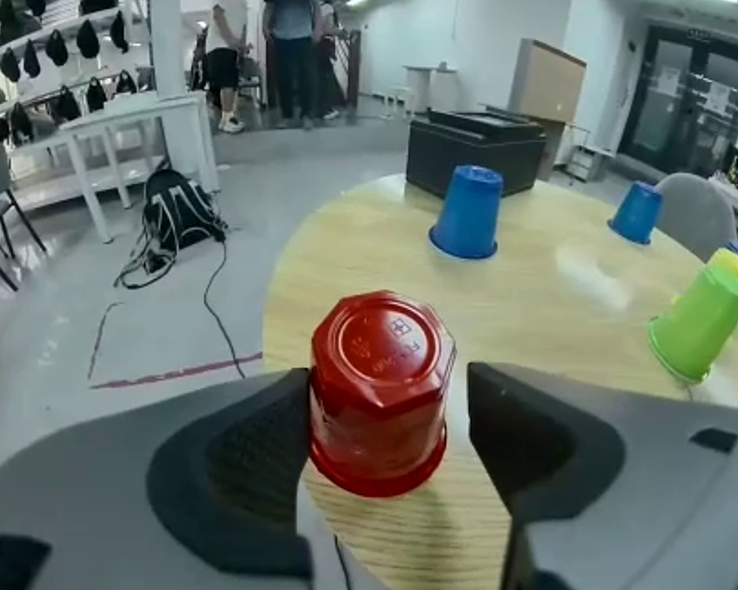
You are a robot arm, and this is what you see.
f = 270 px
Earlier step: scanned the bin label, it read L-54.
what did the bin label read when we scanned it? The bin label read L-54.
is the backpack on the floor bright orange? No, it's black
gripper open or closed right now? Open, jaws apart
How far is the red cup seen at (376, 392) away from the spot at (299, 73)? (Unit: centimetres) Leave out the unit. 309.6
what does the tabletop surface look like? It has a light wood-grain finish.
